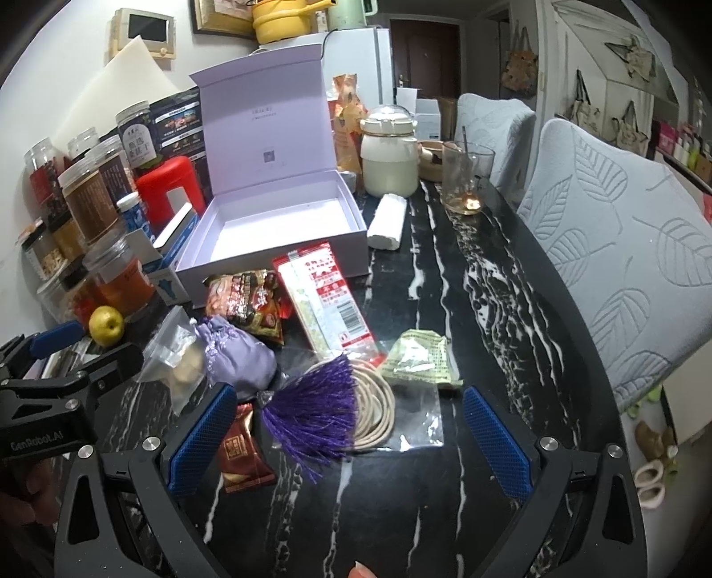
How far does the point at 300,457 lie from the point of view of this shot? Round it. about 18 cm
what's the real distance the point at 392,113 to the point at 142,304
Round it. about 46 cm
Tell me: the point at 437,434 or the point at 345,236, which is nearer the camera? the point at 437,434
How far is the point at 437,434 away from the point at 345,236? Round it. about 20 cm
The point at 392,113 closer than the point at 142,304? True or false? false
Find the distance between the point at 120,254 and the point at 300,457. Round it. about 31 cm
